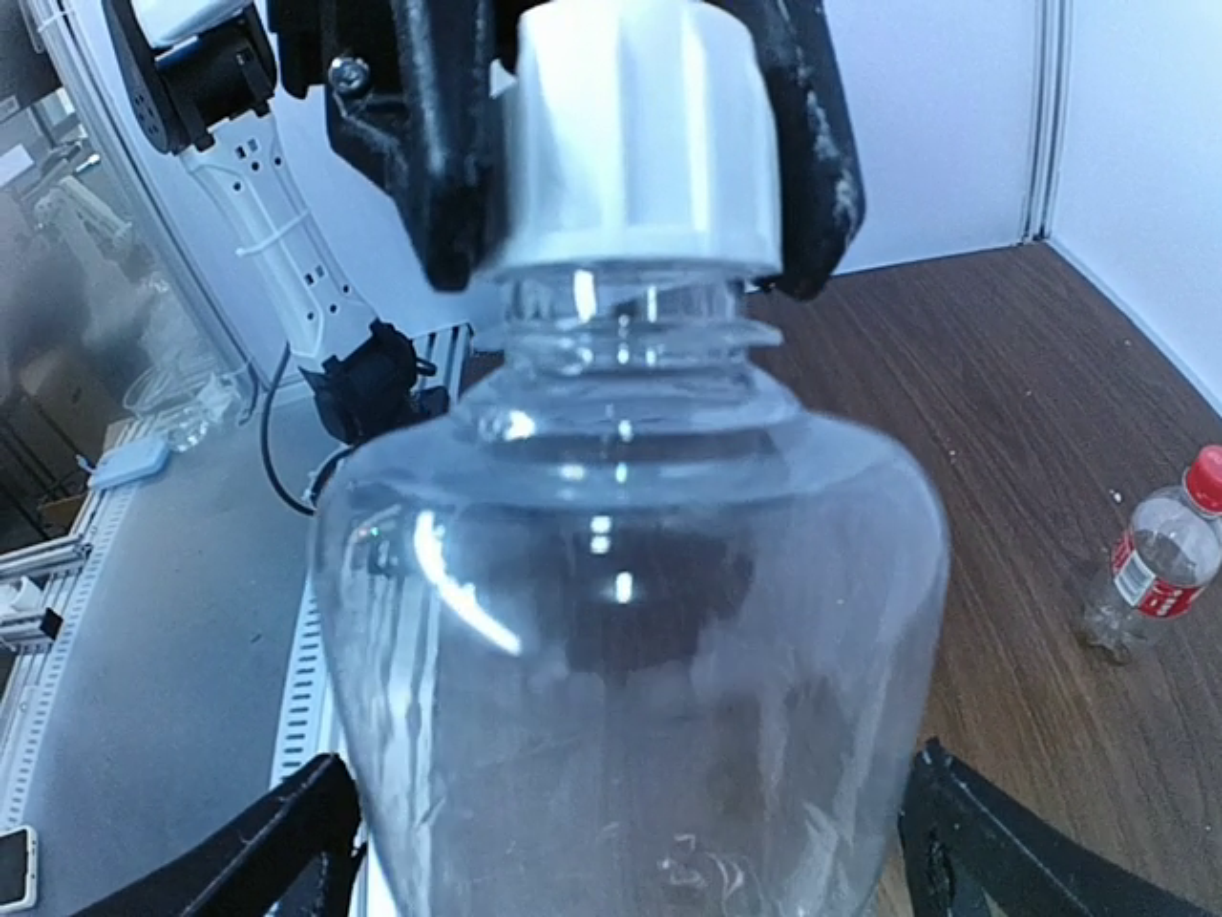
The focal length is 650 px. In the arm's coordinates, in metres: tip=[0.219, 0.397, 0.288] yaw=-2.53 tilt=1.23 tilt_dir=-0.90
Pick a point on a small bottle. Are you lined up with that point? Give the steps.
Small bottle: pixel (1169, 549)
Going straight down, the gripper lands: below the image
Error right in the image ~ 0.258 m
Error up in the image ~ 0.116 m
Image right, in the arm's axes = (cos(yaw), sin(yaw)) = (cos(-2.53), sin(-2.53)) = (-0.819, -0.574)
Image up, in the arm's axes = (-sin(yaw), cos(yaw)) = (0.574, -0.819)
Move = error right * image right + error up * image up = 0.258 * (-0.819, -0.574) + 0.116 * (0.574, -0.819) = (-0.145, -0.243) m
Target = tip + move = (0.219, 0.397) + (-0.145, -0.243) = (0.074, 0.154) m
Length of the move = sqrt((-0.145)**2 + (-0.243)**2) = 0.283 m
Lined up (within 0.02 m)? 0.283 >= 0.02, so no
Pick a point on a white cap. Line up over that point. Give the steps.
White cap: pixel (638, 113)
Going straight down, the gripper lands: below the image
Error right in the image ~ 0.017 m
Error up in the image ~ 0.028 m
Image right, in the arm's axes = (cos(yaw), sin(yaw)) = (cos(-2.53), sin(-2.53)) = (-0.819, -0.574)
Image up, in the arm's axes = (-sin(yaw), cos(yaw)) = (0.574, -0.819)
Move = error right * image right + error up * image up = 0.017 * (-0.819, -0.574) + 0.028 * (0.574, -0.819) = (0.002, -0.033) m
Target = tip + move = (0.219, 0.397) + (0.002, -0.033) = (0.221, 0.364) m
Length of the move = sqrt(0.002**2 + (-0.033)**2) = 0.033 m
Lined up to begin with (within 0.02 m)? 0.033 >= 0.02, so no
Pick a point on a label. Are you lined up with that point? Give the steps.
Label: pixel (1159, 600)
Going straight down, the gripper lands: below the image
Error right in the image ~ 0.260 m
Error up in the image ~ 0.102 m
Image right, in the arm's axes = (cos(yaw), sin(yaw)) = (cos(-2.53), sin(-2.53)) = (-0.819, -0.574)
Image up, in the arm's axes = (-sin(yaw), cos(yaw)) = (0.574, -0.819)
Move = error right * image right + error up * image up = 0.260 * (-0.819, -0.574) + 0.102 * (0.574, -0.819) = (-0.154, -0.233) m
Target = tip + move = (0.219, 0.397) + (-0.154, -0.233) = (0.065, 0.164) m
Length of the move = sqrt((-0.154)**2 + (-0.233)**2) = 0.279 m
Lined up (within 0.02 m)? 0.279 >= 0.02, so no
